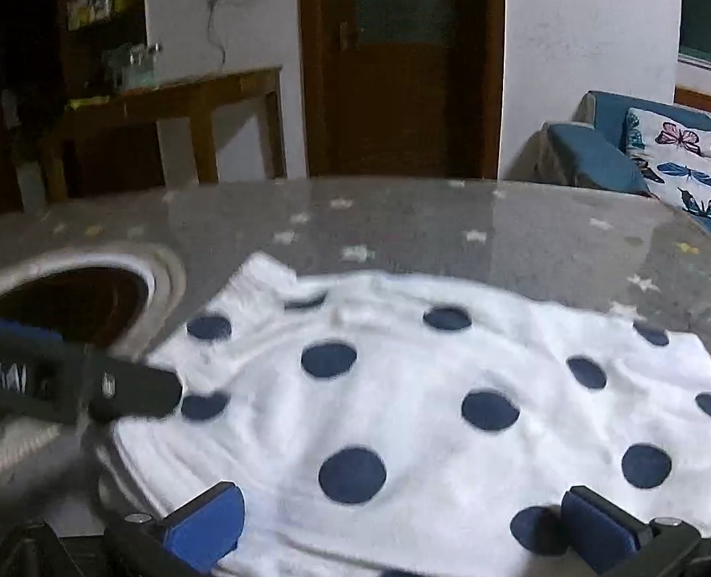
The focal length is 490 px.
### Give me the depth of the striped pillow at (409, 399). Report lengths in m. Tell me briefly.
I don't see the striped pillow anywhere in the frame.

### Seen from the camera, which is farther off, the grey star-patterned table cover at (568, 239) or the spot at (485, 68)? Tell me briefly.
The spot at (485, 68) is further away.

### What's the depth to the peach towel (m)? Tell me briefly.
I'd need a view that shows the peach towel, and this one doesn't.

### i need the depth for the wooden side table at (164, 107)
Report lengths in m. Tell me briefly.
1.46 m from the camera.

